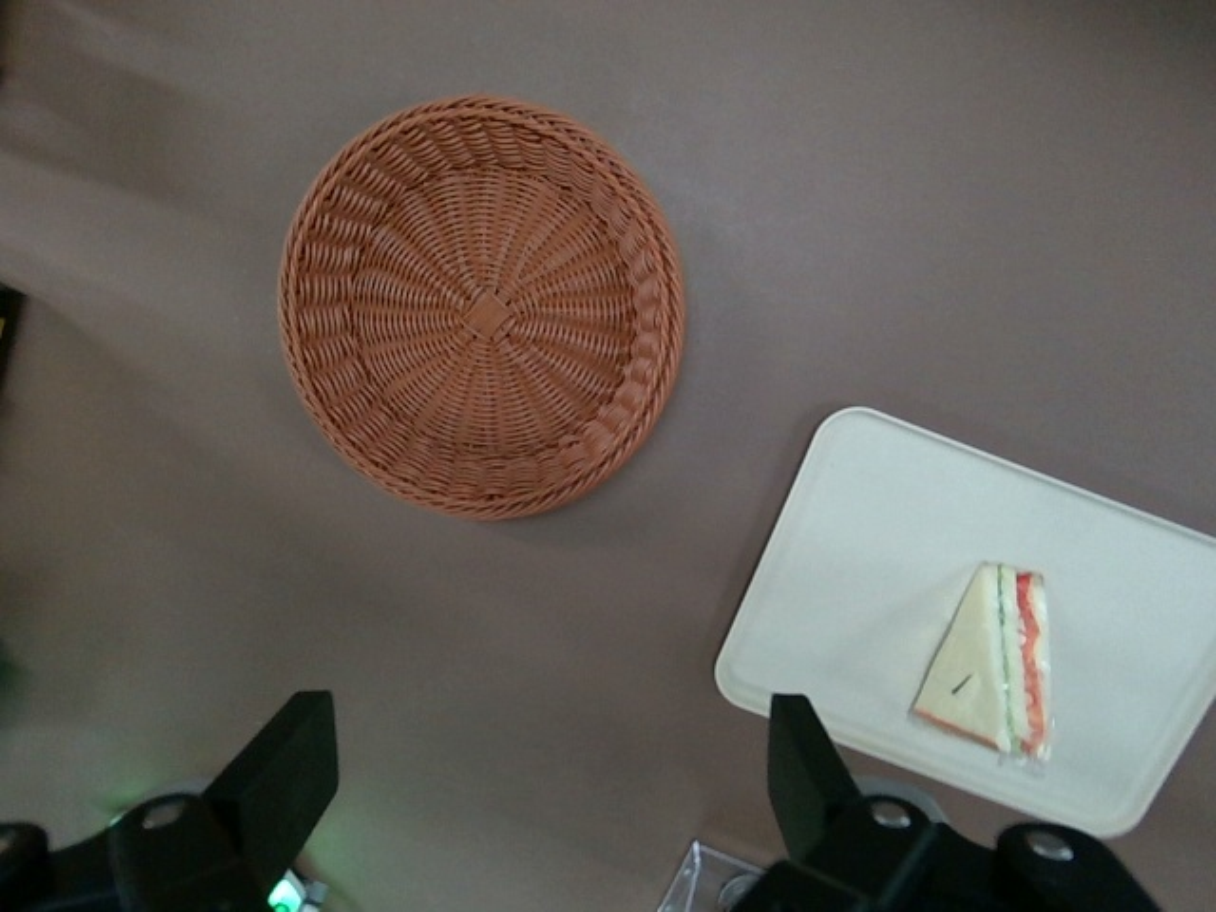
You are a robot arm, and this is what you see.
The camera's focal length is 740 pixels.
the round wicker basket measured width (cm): 29.1
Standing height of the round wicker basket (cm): 5.9
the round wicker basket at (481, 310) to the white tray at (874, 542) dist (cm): 35.5
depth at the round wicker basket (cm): 55.2
